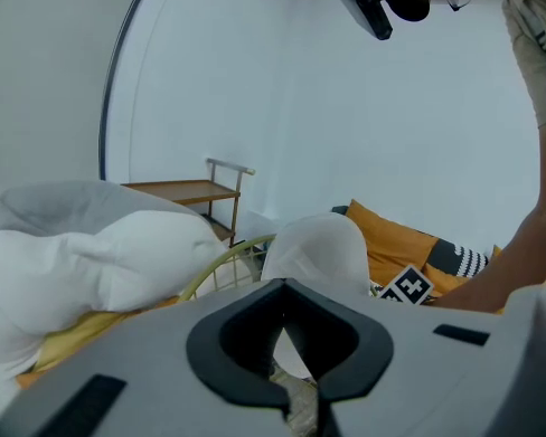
farther from lens, point (339, 89) or point (126, 199):
Point (339, 89).
farther from lens, point (204, 274) or point (310, 167):
Point (310, 167).
farther from lens, point (295, 49) or point (262, 37):
Point (295, 49).
point (303, 264) distance from viewpoint:
37.0 centimeters.
